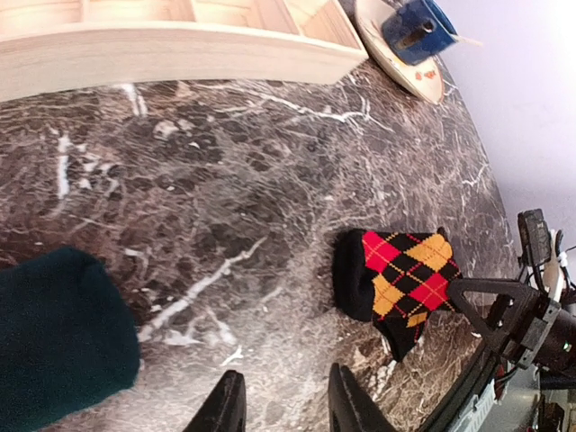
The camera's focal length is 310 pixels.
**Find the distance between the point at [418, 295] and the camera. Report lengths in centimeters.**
25.2 cm

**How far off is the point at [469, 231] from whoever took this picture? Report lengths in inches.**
15.4 in

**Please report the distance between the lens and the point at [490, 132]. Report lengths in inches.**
22.6 in

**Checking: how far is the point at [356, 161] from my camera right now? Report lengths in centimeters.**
28.1 cm

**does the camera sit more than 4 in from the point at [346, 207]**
yes

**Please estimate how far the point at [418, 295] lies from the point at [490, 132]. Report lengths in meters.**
0.545 m

